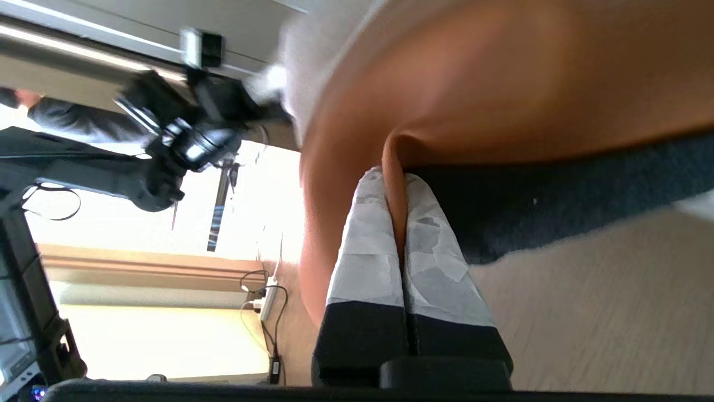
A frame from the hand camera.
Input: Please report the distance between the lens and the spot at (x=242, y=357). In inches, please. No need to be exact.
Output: 53 in
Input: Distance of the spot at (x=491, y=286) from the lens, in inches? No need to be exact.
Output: 20 in
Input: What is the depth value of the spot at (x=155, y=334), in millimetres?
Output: 1334 mm
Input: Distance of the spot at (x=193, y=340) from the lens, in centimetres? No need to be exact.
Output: 135 cm
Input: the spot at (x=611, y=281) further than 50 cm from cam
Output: no
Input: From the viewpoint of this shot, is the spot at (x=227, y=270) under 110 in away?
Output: yes
